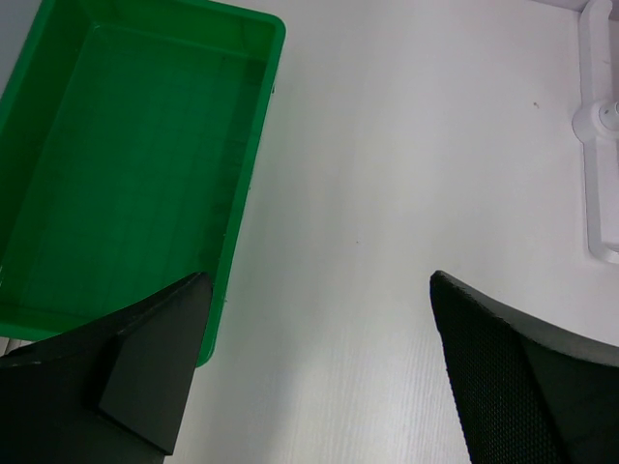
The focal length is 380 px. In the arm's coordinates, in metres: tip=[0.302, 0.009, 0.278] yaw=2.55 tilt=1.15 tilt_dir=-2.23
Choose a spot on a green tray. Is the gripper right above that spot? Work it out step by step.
Green tray: at (133, 101)
Spot straight below the gripper: (287, 316)
Offset right in the picture: about -0.182 m
Offset up in the picture: about 0.239 m
Picture right, in the arm's axes = (cos(yaw), sin(yaw)) = (cos(2.55), sin(2.55)) = (-0.830, 0.558)
Picture up, in the arm's axes = (-sin(yaw), cos(yaw)) = (-0.558, -0.830)
Move = offset right * picture right + offset up * picture up = -0.182 * (-0.830, 0.558) + 0.239 * (-0.558, -0.830) = (0.018, -0.300) m
Target = tip + move = (0.302, 0.009) + (0.018, -0.300) = (0.320, -0.291) m
Length of the move = sqrt(0.018^2 + (-0.300)^2) = 0.301 m
Lined up (within 0.02 m)? 0.301 >= 0.02, so no
